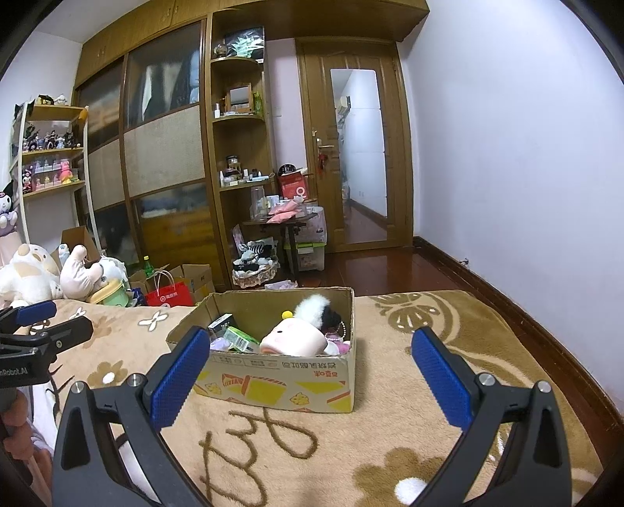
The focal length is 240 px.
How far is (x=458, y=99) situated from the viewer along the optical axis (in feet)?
3.518

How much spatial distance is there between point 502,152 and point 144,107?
87.25 inches

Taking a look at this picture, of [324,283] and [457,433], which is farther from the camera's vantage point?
[324,283]

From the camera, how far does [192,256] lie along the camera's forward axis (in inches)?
59.81

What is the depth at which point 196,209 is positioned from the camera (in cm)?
143.4

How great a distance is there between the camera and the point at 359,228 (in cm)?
214.4

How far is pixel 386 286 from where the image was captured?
1.528 metres

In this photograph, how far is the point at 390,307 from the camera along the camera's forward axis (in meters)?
0.472

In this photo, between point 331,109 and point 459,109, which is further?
point 331,109

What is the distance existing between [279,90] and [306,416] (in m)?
2.115

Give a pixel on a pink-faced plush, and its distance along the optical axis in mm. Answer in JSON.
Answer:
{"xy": [296, 339], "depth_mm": 253}

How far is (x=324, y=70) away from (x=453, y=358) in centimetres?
221.9

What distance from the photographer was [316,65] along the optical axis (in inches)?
61.10

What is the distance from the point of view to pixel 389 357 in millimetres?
340

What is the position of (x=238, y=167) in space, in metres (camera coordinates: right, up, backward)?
(-0.483, 0.612, -1.477)

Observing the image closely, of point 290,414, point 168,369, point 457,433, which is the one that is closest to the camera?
point 168,369

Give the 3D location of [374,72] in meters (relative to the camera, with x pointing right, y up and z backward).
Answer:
(0.552, 1.637, -1.586)

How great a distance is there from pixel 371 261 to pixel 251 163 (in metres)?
1.202
